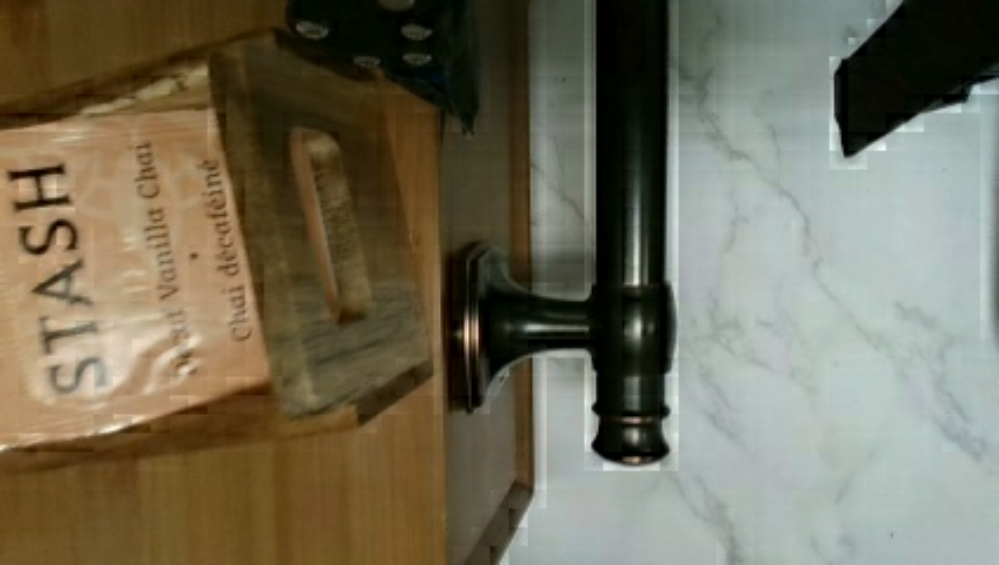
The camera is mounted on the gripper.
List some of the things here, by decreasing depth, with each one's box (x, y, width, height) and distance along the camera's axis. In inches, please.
small wooden crate: [0, 33, 434, 438], 6.1 in
orange tea packet: [0, 111, 269, 339], 6.0 in

